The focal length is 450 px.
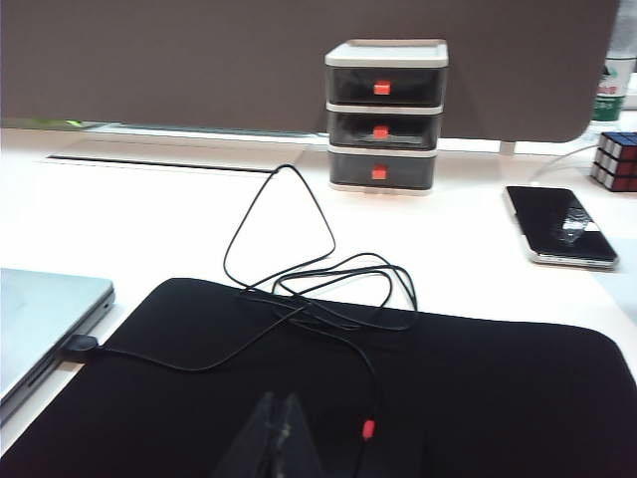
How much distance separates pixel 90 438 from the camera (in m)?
0.254

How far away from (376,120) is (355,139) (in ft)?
0.108

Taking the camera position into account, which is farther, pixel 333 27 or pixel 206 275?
pixel 333 27

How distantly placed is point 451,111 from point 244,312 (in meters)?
0.452

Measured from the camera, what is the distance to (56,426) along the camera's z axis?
0.857 feet

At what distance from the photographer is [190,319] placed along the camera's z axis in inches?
13.58

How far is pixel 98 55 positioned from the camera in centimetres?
72.3

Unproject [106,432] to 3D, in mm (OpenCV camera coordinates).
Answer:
(-123, 111, 258)

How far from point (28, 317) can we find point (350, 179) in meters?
0.361

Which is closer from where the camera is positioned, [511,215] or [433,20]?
[511,215]

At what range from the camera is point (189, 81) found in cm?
71.1

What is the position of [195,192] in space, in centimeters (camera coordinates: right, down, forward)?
(-16.1, -5.6, 56.8)

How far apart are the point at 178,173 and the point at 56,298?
311 millimetres

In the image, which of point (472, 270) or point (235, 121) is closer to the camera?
point (472, 270)

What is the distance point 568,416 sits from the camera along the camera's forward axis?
26.4 centimetres

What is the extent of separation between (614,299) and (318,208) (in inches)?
11.74

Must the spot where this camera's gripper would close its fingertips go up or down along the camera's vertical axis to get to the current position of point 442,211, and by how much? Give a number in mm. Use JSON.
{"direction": "up", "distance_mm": 66}

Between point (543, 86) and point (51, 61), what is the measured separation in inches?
29.90

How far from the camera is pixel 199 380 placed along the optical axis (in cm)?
29.2

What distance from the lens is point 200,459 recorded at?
0.243 meters

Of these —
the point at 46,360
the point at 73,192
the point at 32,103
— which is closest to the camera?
the point at 46,360

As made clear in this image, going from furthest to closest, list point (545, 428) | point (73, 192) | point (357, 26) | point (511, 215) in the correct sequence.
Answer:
point (357, 26) > point (73, 192) > point (511, 215) > point (545, 428)

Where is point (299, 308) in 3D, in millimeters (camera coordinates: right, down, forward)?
(-18, 51, 324)

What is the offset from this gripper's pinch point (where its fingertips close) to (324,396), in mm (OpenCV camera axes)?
(9, 61, 184)

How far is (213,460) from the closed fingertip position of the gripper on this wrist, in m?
0.175

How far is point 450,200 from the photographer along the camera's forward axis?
53.3cm

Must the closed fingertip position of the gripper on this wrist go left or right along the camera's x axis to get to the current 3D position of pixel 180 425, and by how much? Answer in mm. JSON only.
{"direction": "left", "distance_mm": 74}
